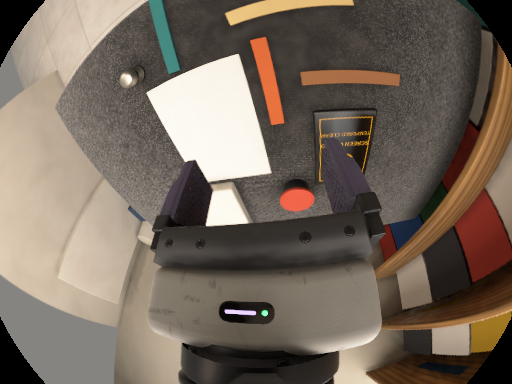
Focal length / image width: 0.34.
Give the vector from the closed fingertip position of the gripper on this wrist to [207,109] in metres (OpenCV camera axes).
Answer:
(-0.106, -0.153, 0.192)

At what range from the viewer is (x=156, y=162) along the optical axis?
17.48 inches

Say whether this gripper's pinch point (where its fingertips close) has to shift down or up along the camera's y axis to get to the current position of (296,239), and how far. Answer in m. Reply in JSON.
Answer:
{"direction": "down", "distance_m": 0.037}

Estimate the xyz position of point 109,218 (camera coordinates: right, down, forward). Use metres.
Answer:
(-1.412, 0.255, 1.217)

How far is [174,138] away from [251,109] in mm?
204

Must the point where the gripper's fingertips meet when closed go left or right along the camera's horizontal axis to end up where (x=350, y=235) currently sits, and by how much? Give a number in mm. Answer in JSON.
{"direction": "right", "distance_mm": 31}

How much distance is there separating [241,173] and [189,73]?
0.924 feet

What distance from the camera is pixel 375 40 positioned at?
0.560ft

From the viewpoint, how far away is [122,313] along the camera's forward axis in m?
1.10

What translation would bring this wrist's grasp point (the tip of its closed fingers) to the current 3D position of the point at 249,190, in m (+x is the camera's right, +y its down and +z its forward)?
(-0.024, 0.015, 0.382)

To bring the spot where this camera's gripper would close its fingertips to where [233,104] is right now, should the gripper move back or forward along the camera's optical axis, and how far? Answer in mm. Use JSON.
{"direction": "forward", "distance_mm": 183}

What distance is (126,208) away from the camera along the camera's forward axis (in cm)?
145.0

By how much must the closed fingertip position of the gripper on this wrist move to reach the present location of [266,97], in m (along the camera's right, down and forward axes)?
(0.016, -0.161, 0.163)

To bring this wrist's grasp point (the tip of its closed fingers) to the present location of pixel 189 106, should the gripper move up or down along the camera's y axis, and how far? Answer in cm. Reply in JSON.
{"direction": "up", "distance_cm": 16.2}

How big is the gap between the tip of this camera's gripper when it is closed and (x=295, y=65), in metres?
0.25

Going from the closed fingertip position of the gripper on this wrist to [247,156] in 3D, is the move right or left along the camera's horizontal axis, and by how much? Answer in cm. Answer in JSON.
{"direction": "left", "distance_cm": 2.5}

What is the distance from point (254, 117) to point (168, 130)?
0.21m

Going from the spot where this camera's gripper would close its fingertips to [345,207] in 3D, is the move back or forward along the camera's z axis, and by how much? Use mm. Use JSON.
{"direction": "back", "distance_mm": 47}

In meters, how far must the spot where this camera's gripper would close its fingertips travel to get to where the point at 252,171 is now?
0.32

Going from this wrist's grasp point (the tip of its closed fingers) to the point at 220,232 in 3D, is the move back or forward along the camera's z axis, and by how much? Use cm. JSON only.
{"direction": "back", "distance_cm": 6.0}
